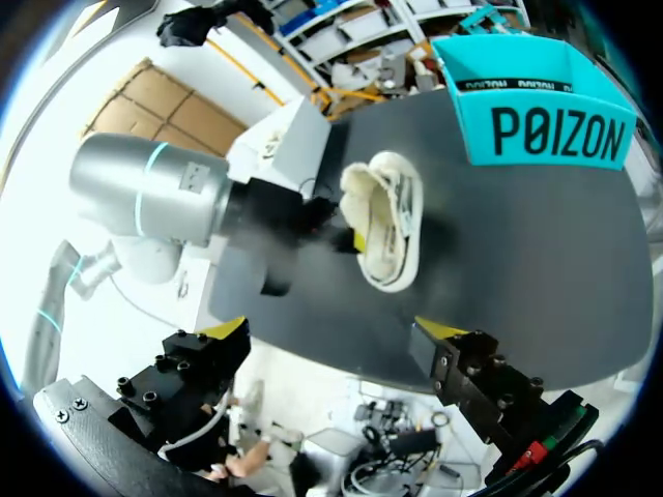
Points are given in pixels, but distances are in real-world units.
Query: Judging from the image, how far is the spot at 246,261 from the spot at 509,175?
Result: 66.9 cm.
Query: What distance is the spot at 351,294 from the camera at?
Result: 37.4 cm.
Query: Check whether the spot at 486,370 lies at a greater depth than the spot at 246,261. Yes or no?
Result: No.
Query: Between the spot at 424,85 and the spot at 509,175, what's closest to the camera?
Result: The spot at 509,175.
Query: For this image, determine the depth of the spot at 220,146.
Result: 134.8 cm.
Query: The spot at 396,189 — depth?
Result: 30.8 cm.
